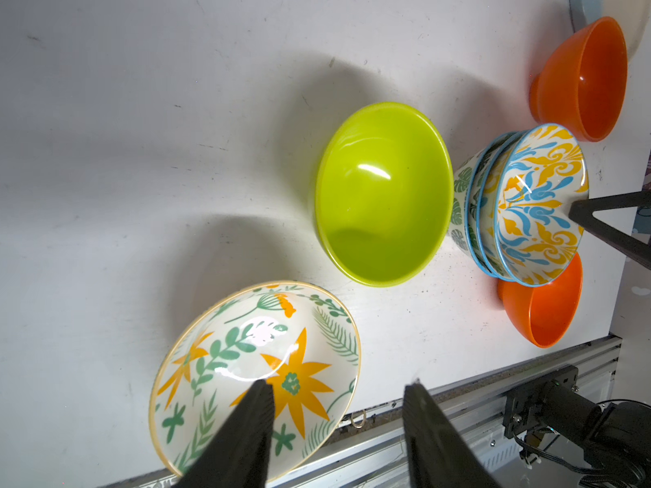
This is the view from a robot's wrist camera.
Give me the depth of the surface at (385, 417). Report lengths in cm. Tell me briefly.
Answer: The surface at (385, 417) has a depth from the camera of 29.8cm.
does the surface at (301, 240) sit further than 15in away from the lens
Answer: No
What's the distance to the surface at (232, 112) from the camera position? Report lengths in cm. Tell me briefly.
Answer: Looking through the camera, the surface at (232, 112) is about 17.9cm away.
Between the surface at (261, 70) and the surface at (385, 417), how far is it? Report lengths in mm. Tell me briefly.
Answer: distance from the surface at (385, 417) to the surface at (261, 70) is roughly 325mm
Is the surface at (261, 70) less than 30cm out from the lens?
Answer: Yes
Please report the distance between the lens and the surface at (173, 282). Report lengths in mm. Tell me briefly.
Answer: The surface at (173, 282) is at a depth of 183mm.
